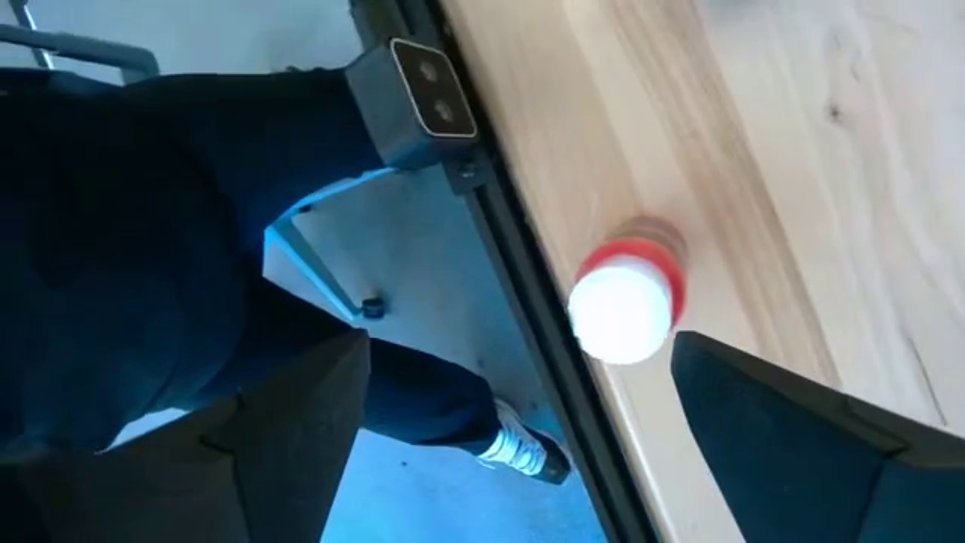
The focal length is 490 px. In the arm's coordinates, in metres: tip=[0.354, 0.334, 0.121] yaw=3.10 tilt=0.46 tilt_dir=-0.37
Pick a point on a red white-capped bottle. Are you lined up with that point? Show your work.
Red white-capped bottle: pixel (626, 306)
Where the gripper would land: (565, 313)
Error right in the picture: about 0.016 m
Error up in the picture: about 0.004 m
Picture right, in the arm's axes = (cos(yaw), sin(yaw)) = (cos(3.10), sin(3.10)) = (-0.999, 0.042)
Picture up, in the arm's axes = (-sin(yaw), cos(yaw)) = (-0.042, -0.999)
Move = error right * picture right + error up * picture up = 0.016 * (-0.999, 0.042) + 0.004 * (-0.042, -0.999) = (-0.016, -0.003) m
Goal = tip + move = (0.354, 0.334) + (-0.016, -0.003) = (0.338, 0.331) m
Distance to move = sqrt((-0.016)^2 + (-0.003)^2) = 0.016 m
Lined up (within 0.02 m)? 0.016 < 0.02, so yes
